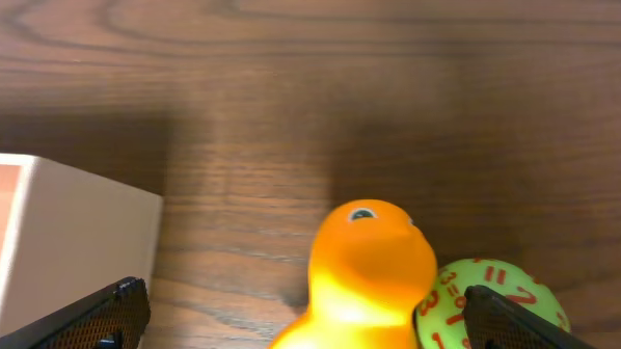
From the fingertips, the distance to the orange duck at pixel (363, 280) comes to 2.4 inches.
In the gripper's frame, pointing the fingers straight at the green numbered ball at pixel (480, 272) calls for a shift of 3.2 inches right and 1.1 inches down.
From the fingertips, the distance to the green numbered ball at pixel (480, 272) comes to 4.0 inches.
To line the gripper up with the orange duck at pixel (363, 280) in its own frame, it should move 1.0 inches right and 1.1 inches down.
